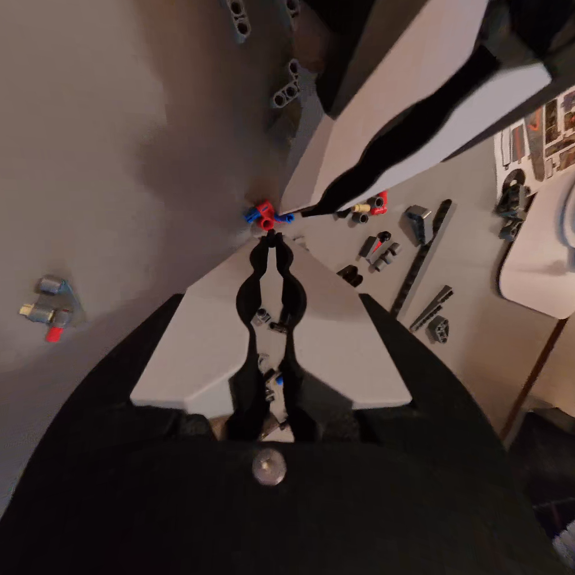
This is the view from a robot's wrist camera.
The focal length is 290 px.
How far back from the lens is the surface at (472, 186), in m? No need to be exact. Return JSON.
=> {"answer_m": 0.23}
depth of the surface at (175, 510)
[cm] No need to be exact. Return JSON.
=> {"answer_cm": 5}
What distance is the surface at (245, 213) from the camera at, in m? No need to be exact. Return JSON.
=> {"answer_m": 0.16}
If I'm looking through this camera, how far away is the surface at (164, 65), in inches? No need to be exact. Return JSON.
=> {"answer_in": 5}
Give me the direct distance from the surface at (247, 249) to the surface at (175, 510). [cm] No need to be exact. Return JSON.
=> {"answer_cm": 9}
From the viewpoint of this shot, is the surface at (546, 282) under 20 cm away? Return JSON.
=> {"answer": false}
